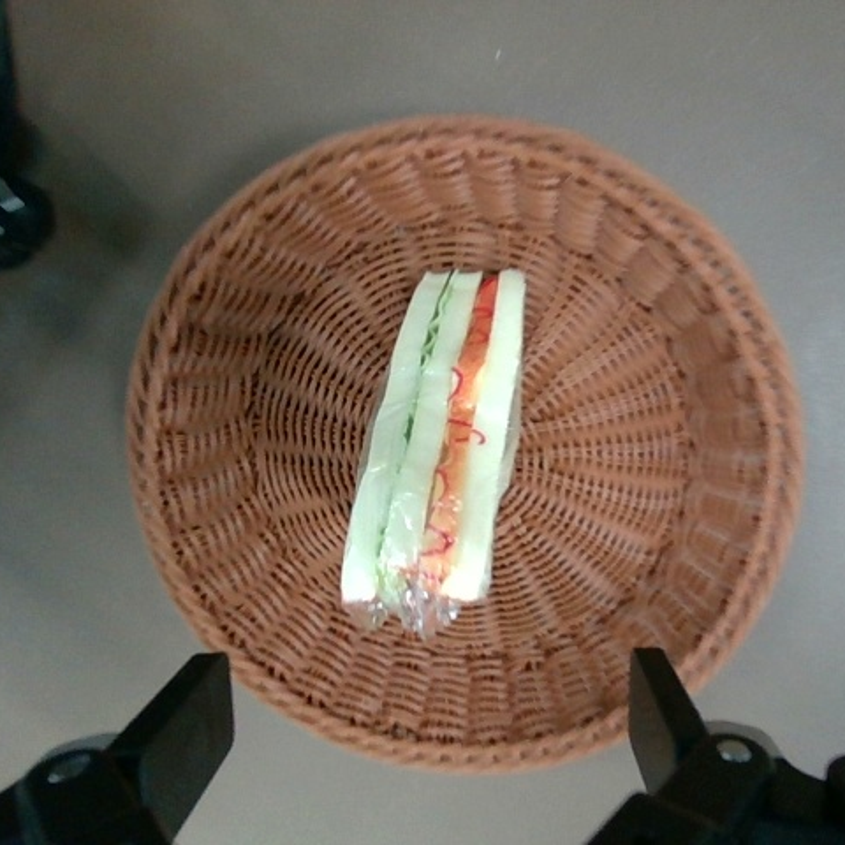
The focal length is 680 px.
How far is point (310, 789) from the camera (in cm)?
39.6
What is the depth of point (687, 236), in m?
0.27
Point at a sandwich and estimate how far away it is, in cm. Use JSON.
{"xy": [437, 449], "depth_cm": 24.7}
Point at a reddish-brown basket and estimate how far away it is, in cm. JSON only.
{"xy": [698, 368], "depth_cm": 31.0}
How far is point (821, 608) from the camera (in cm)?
36.0
